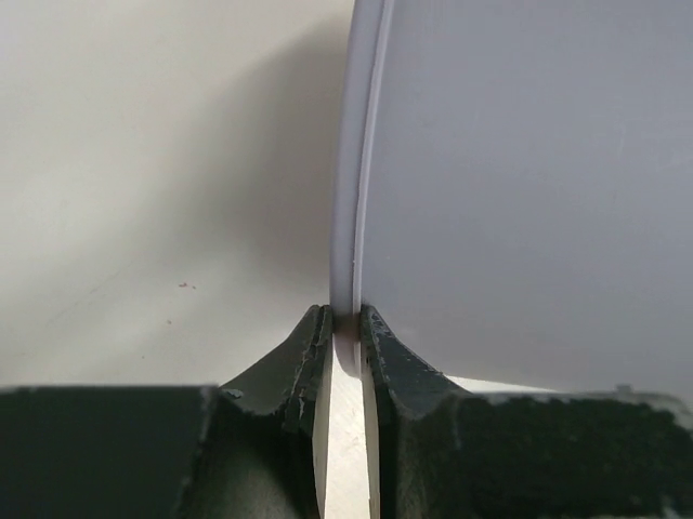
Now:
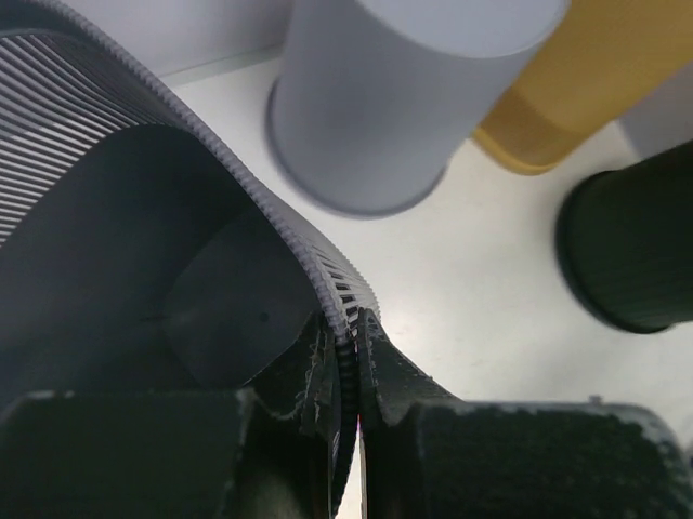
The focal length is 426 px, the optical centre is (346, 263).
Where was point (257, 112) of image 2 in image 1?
out of view
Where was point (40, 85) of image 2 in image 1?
out of view
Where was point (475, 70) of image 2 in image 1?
out of view
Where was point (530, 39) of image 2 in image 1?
out of view
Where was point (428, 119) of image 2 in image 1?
out of view
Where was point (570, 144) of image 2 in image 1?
out of view
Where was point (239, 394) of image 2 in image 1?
on the gripper
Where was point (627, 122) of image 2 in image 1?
out of view
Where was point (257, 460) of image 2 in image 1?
on the gripper
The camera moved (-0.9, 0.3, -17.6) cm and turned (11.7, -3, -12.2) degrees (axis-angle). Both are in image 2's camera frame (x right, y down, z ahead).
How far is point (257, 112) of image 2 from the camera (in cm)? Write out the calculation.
Match in image 1: out of view, so can't triangulate
Depth by eye: about 52.6 cm
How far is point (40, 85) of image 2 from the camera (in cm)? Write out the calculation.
Match in image 1: out of view, so can't triangulate
Depth by eye: about 18.5 cm
